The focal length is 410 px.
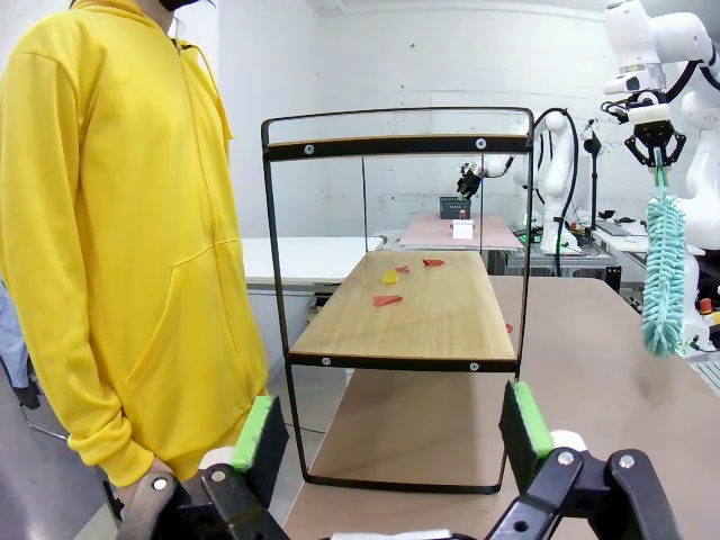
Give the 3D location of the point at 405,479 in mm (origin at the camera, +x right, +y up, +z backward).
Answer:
(48, -219, -400)

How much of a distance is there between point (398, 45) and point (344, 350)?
11.535 feet

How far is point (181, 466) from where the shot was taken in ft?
1.566

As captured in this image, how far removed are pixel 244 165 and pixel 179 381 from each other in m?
1.868

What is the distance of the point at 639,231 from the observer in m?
2.172

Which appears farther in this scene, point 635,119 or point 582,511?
point 635,119

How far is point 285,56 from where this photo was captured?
8.310 ft

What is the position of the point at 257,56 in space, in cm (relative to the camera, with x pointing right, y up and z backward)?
(-61.9, 130.8, -213.5)

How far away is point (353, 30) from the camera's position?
10.424 ft

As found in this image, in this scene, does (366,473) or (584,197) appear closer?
(366,473)

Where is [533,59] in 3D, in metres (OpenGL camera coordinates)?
(1.513, 1.900, -2.992)

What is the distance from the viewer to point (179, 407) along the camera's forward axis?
0.476 metres

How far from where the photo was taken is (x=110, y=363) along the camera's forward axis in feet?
1.313

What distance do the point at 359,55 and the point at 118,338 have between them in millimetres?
3493

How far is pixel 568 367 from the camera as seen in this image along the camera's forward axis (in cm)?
59.7

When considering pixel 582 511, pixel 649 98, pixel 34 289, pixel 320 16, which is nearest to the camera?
pixel 582 511

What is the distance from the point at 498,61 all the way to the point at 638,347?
321.9cm

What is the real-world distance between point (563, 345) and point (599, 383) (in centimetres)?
13.2

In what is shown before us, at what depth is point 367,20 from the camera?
10.264 ft

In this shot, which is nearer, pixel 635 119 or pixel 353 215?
pixel 635 119

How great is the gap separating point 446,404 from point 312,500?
23.7 centimetres

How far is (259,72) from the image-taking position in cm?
219.6

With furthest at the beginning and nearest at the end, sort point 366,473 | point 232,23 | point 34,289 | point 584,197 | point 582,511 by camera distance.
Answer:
point 584,197
point 232,23
point 366,473
point 34,289
point 582,511
